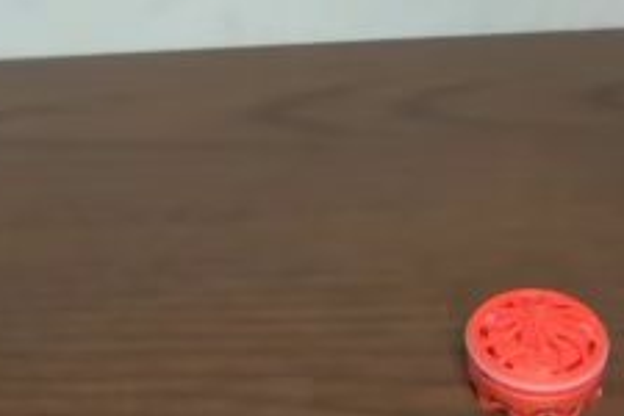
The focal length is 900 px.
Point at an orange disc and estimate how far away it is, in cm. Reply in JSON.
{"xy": [533, 334], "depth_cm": 33.2}
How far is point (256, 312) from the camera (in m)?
0.382
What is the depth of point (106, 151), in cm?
50.1
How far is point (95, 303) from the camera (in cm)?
38.8
